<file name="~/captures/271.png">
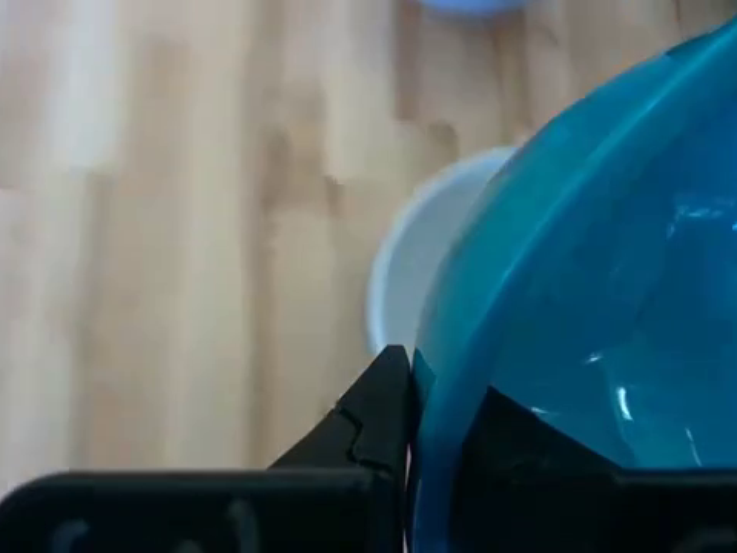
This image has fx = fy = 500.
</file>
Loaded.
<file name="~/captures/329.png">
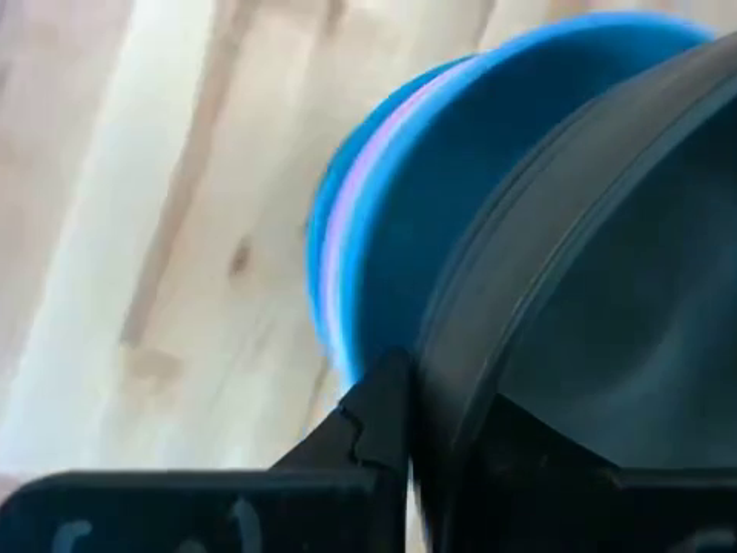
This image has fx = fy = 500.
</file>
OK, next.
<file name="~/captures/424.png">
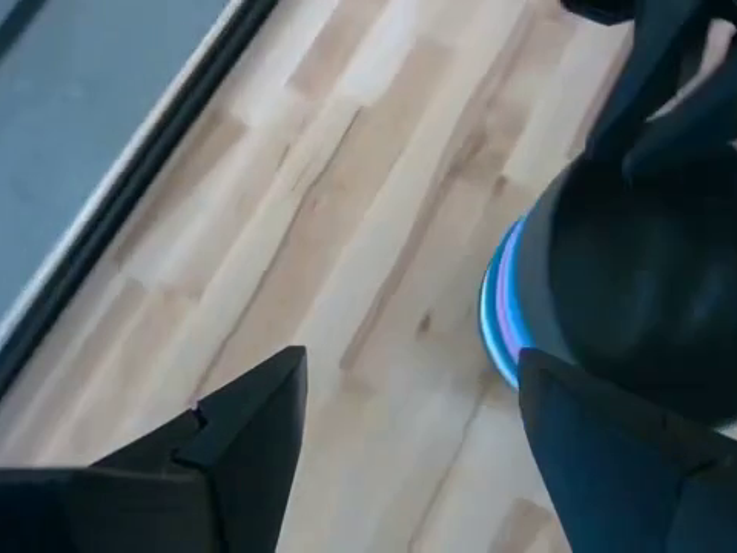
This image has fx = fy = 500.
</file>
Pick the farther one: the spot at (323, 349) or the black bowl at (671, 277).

The spot at (323, 349)

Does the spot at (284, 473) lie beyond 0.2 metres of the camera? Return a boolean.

False

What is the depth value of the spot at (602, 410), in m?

0.074 metres

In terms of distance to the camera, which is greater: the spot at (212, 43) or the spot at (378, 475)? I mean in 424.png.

The spot at (212, 43)

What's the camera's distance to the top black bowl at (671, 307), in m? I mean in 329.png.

0.131 metres

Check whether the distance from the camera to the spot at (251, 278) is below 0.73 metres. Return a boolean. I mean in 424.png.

True

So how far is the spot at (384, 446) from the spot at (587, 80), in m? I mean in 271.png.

0.382 metres

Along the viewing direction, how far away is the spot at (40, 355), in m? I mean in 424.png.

0.430 metres

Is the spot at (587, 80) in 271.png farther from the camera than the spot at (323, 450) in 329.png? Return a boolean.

True

